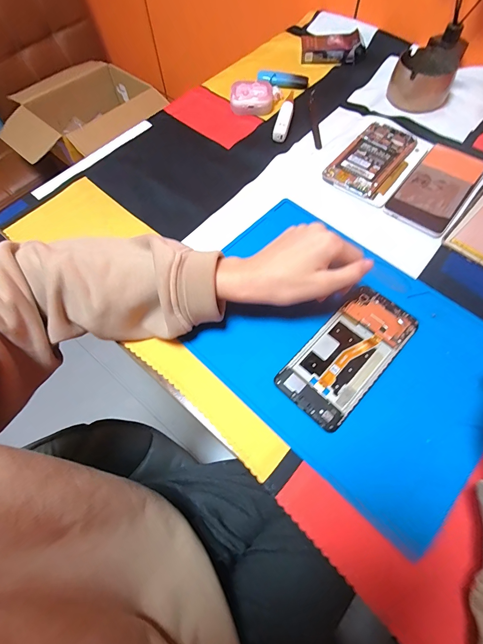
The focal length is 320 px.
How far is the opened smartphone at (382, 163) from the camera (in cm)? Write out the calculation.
Edges: (402, 129), (348, 193)
Real size across the line of sight ≈ 11.3 cm
Size in the image = √((402 - 348)² + (193 - 129)²) = 84 px
Depth = focal length · real size / size in the image = 320 · 11.3 / 84 = 43.0 cm
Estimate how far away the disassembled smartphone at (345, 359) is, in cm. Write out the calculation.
Edges: (392, 302), (302, 410)
Real size across the line of sight ≈ 14.0 cm
Size in the image = √((392 - 302)² + (410 - 302)²) = 141 px
Depth = focal length · real size / size in the image = 320 · 14.0 / 141 = 31.8 cm
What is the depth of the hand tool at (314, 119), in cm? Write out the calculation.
Edges: (310, 91), (318, 150)
Real size across the line of sight ≈ 9.0 cm
Size in the image = √((318 - 310)² + (150 - 91)²) = 60 px
Depth = focal length · real size / size in the image = 320 · 9.0 / 60 = 48.0 cm
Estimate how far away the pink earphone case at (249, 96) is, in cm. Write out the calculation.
Edges: (229, 98), (273, 98)
Real size across the line of sight ≈ 6.8 cm
Size in the image = 273 - 229 = 44 px
Depth = focal length · real size / size in the image = 320 · 6.8 / 44 = 49.5 cm
